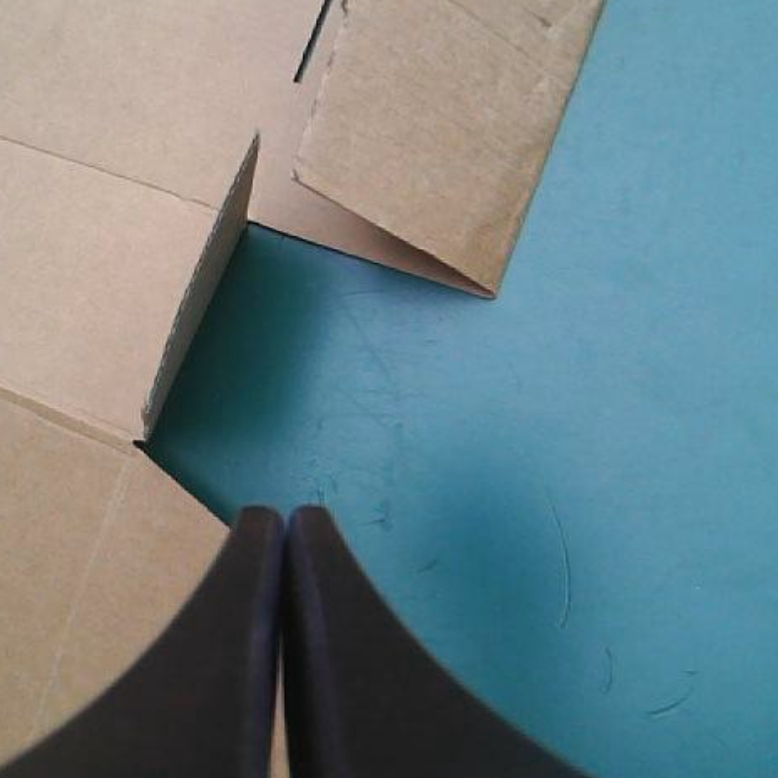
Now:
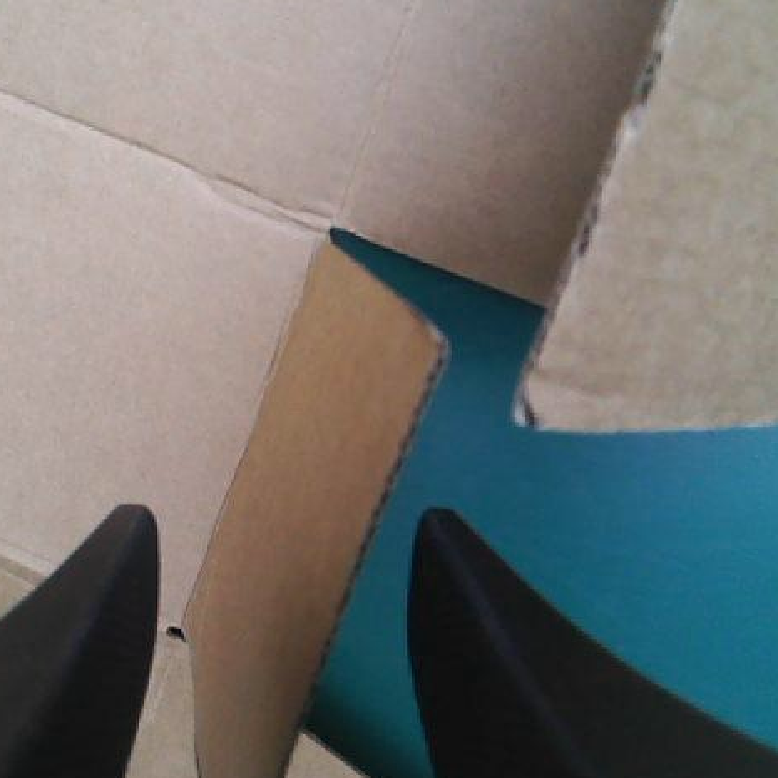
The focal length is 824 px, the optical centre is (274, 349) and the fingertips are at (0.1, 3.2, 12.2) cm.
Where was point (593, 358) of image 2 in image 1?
[324, 163]
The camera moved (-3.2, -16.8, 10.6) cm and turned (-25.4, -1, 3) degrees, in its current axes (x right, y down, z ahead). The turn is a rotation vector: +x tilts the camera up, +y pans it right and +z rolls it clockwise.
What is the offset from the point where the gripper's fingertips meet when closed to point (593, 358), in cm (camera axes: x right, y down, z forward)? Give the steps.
Same point in image 1: (324, 163)
Lens distortion: small
Corrected for the turn = (324, 163) rotated by (25.4, 1, -3) degrees = (329, -302)
Parallax in y = -302 − 358 = -660 px
Pixels from centre = -302 − 349 = -651 px
Depth = (focal length × move down − pixels from centre × move ahead) / parallax = (824 × (-16.8) − (-651) × 10.6) / (-660) = (-13843.2 − (-6900.6)) / (-660) = -6942.6 / (-660) = 10.5 cm
Right of the camera = (x − centre x) × depth / focal length = (593 − 274) × 10.5 / 824 = 4.1 cm
Down from the camera = (y − centre y) × depth / focal length = (358 − 349) × 10.5 / 824 = 0.1 cm
From the fingertips = (right, down, depth) − fingertips = (4.1, 0.1, 10.5) − (0.1, 3.2, 12.2) = (4.0, -3.1, -1.7) cm
Would closing now pinch that exact spot? no
